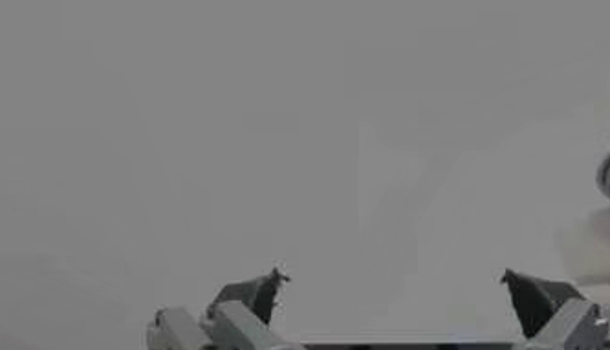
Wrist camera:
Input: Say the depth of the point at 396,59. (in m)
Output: ~0.621 metres
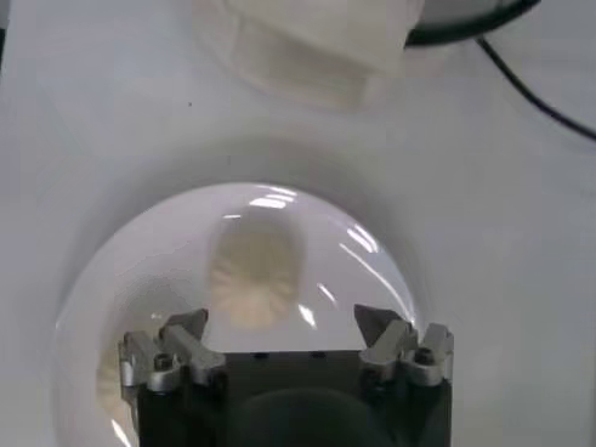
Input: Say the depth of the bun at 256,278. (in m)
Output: ~0.352 metres
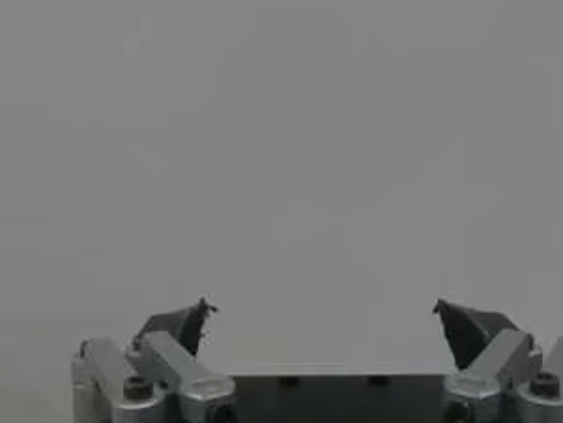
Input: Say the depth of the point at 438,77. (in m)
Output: ~0.616 metres
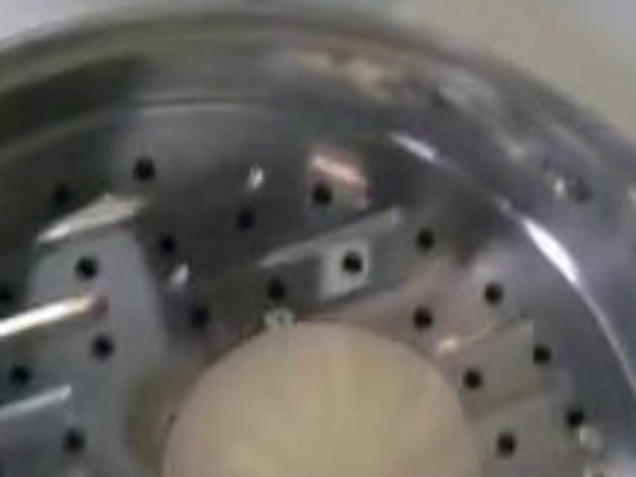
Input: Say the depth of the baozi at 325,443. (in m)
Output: ~0.231 metres
